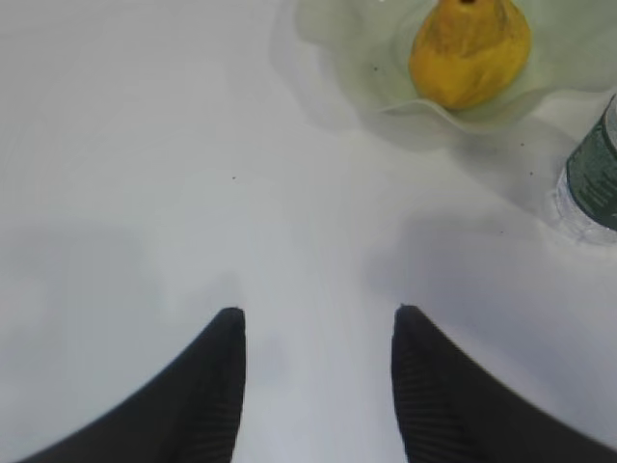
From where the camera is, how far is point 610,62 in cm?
28.0

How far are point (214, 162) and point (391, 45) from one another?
6.32 inches

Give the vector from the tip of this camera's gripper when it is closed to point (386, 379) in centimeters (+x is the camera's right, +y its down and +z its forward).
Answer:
(4.1, 6.0, 14.6)

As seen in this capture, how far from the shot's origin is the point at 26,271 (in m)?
0.330

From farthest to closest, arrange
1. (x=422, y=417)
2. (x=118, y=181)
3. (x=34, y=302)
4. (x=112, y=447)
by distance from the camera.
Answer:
(x=118, y=181) > (x=34, y=302) > (x=422, y=417) > (x=112, y=447)

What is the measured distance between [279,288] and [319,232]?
45 mm

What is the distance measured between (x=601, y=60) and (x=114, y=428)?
32.4 cm

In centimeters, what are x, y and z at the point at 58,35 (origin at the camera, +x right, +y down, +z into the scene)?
(-22.2, -16.0, 42.3)

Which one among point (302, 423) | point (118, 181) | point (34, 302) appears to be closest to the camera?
point (302, 423)

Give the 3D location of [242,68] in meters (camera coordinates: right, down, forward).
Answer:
(-0.053, -0.116, 0.376)

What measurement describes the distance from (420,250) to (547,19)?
199 millimetres

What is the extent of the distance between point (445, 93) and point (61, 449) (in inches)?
11.26

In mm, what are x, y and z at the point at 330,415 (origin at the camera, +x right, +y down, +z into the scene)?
(12, 110, 264)

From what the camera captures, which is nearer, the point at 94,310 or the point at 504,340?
the point at 504,340

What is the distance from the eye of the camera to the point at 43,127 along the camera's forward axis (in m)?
0.382

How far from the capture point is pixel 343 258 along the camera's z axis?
30.0 cm

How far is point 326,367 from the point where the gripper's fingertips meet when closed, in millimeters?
164

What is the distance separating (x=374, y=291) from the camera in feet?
0.946

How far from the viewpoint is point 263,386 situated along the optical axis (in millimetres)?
275

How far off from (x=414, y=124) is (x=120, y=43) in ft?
0.852

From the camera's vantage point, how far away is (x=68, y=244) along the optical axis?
33.4cm

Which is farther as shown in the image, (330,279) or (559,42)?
(559,42)

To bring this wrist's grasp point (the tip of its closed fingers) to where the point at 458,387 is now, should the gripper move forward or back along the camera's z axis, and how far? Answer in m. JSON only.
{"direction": "back", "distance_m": 0.040}

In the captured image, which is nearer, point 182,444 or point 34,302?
point 182,444

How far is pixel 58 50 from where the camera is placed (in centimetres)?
41.5

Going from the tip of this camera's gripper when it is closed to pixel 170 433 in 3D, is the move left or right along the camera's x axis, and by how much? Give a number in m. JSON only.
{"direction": "left", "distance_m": 0.022}

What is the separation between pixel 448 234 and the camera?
0.296 metres
